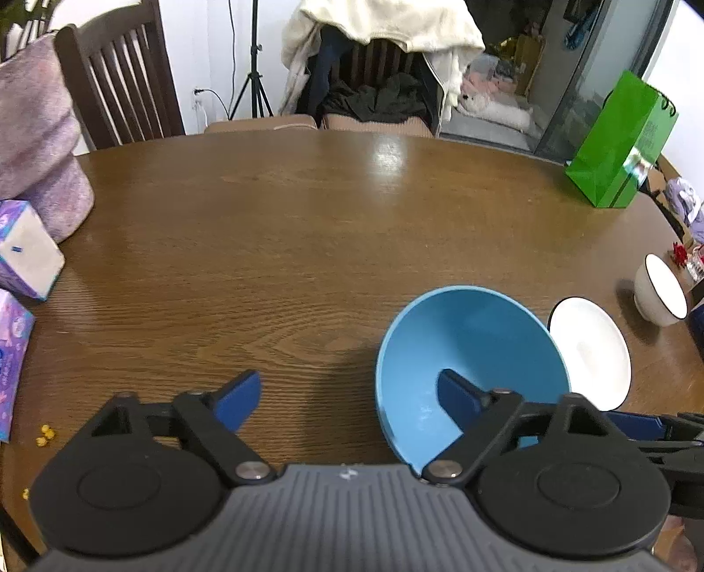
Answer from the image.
So how far away from us is the surface at 184,512 in this picture? Report lengths in m. 0.043 m
what depth is the surface at 527,223 at
Report lengths in m. 0.406 m
The surface at 617,256 vs the surface at 252,398: is the first one farther from the camera? yep
Please determine whether the surface at 581,270 is closer to the camera than the surface at 451,60. yep
Estimate the distance from the camera to the surface at 260,115. Report lengths in m. 1.383 m
For the log: distance between the surface at 451,60 and the surface at 260,115? Report lengths in m. 0.922 m
